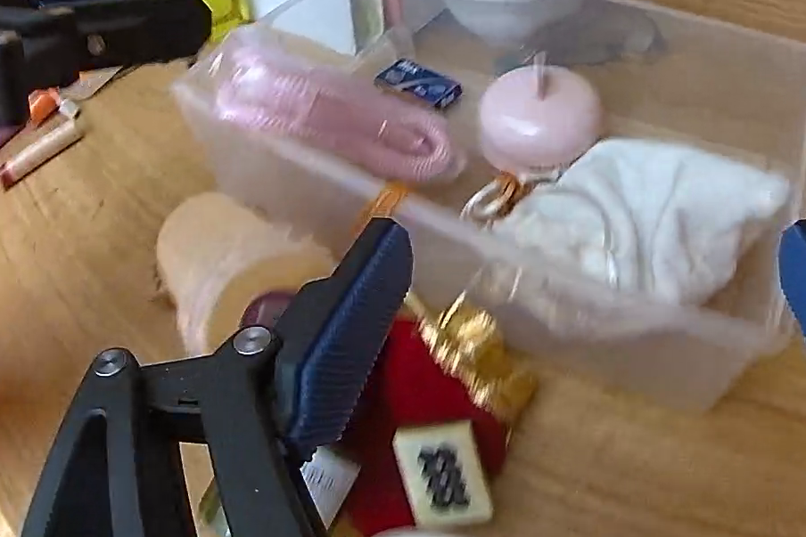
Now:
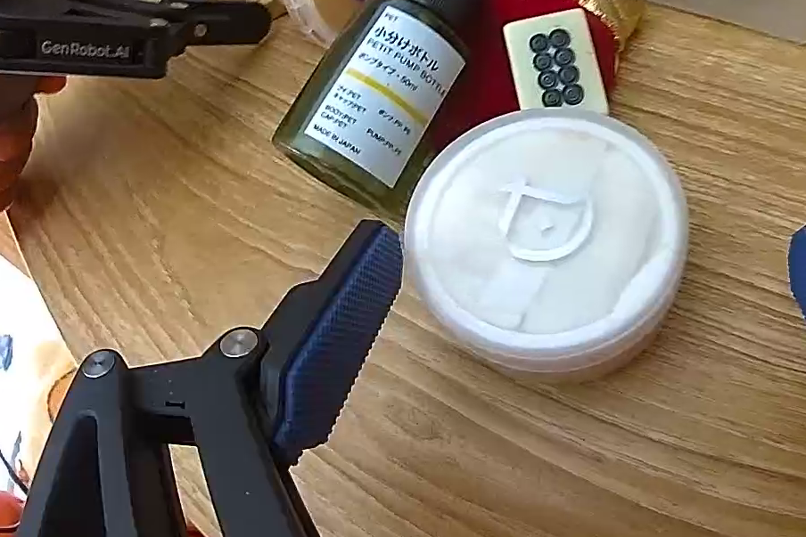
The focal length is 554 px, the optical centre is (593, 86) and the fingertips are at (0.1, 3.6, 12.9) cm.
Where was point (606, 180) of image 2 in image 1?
out of view
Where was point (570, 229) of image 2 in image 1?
out of view
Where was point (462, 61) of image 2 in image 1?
[357, 468]
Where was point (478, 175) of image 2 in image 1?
out of view
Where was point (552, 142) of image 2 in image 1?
out of view
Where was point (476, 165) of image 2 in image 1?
out of view
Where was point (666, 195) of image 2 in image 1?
out of view
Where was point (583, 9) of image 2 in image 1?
[472, 412]
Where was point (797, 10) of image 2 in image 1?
[695, 386]
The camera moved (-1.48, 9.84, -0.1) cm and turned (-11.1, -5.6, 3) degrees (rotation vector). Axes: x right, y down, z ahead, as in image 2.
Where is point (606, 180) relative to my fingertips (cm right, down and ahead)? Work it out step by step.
In image 1: out of view, so can't triangulate
Depth: about 12.6 cm
Right of the camera = (x - centre x) * depth / focal length = (606 - 593) * 12.6 / 554 = 0.3 cm
Down from the camera = (y - centre y) * depth / focal length = (180 - 86) * 12.6 / 554 = 2.1 cm
From the fingertips = (right, down, depth) - fingertips = (0.3, 2.1, 12.6) - (0.1, 3.6, 12.9) = (0.2, -1.5, -0.3) cm
Is that point where the fingertips would close? maybe
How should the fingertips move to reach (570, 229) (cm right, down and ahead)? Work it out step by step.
In image 1: out of view, so can't triangulate
Depth: about 11.8 cm
Right of the camera = (x - centre x) * depth / focal length = (570 - 593) * 11.8 / 554 = -0.5 cm
Down from the camera = (y - centre y) * depth / focal length = (229 - 86) * 11.8 / 554 = 3.0 cm
From the fingertips = (right, down, depth) - fingertips = (-0.5, 3.0, 11.8) - (0.1, 3.6, 12.9) = (-0.6, -0.6, -1.1) cm
Is that point where the fingertips would close? yes
